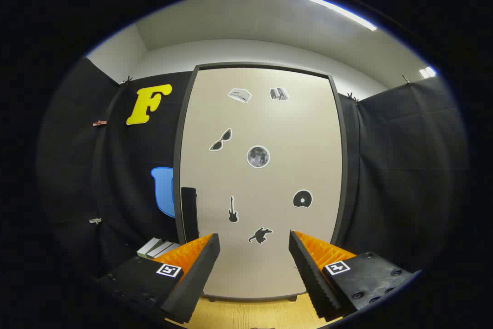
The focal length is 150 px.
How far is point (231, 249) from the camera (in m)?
0.29
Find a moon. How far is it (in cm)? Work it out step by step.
Location: (258, 157)
Endpoints: (246, 156), (270, 156)
Span in pixels = 270 - 246 = 24 px
Physical span ≈ 4.6 cm
Depth = focal length · physical span / span in pixels = 150 · 4.6 / 24 = 28.8 cm
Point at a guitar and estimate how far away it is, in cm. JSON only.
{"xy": [231, 212], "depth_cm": 29.1}
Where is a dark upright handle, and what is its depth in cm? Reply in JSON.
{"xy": [190, 214], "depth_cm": 27.1}
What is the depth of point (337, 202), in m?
0.30
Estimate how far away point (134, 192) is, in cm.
52.9
